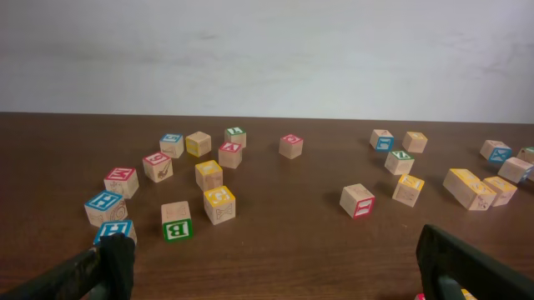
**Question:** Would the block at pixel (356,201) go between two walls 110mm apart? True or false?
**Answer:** True

